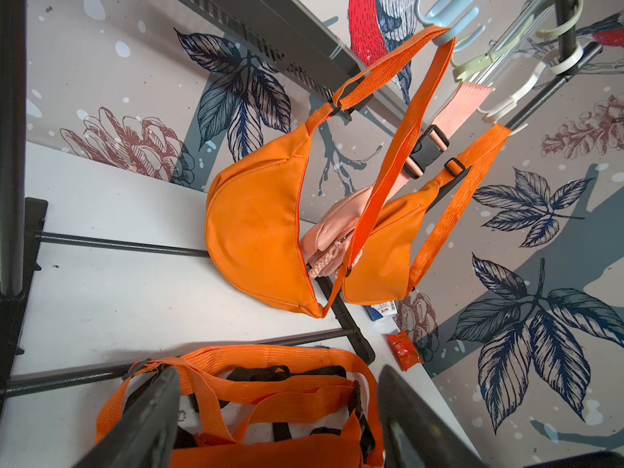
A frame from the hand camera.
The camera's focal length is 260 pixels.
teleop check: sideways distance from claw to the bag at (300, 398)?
The lateral offset of the bag at (300, 398) from the gripper fingertips is 0.035 meters to the right.
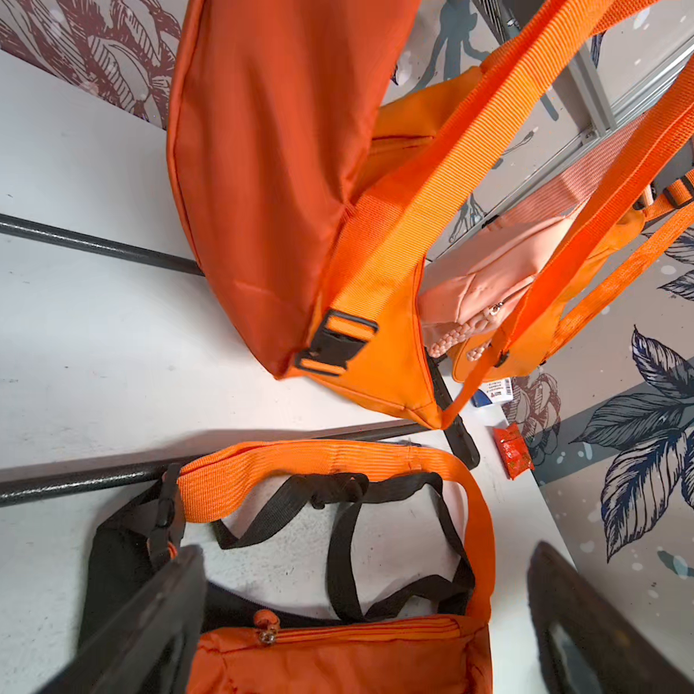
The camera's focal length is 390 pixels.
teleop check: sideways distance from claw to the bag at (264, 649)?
The lateral offset of the bag at (264, 649) from the gripper fingertips is 0.060 meters to the left.
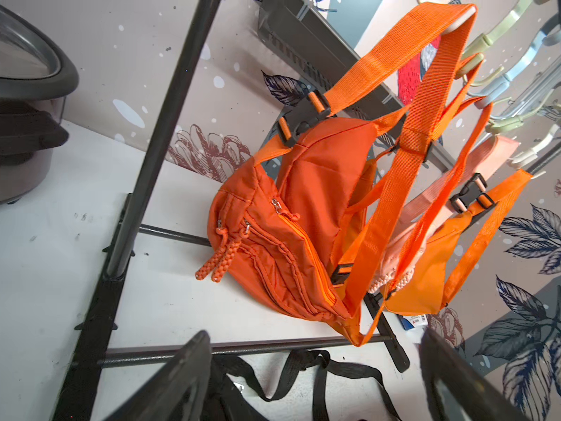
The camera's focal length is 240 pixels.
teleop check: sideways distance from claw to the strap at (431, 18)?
The lateral offset of the strap at (431, 18) from the gripper fingertips is 0.118 meters to the right.
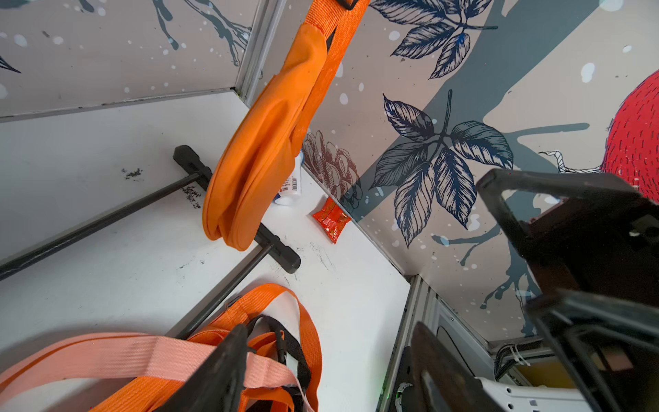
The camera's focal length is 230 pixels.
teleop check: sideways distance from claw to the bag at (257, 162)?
The lateral offset of the bag at (257, 162) from the gripper fingertips is 0.063 meters to the left.
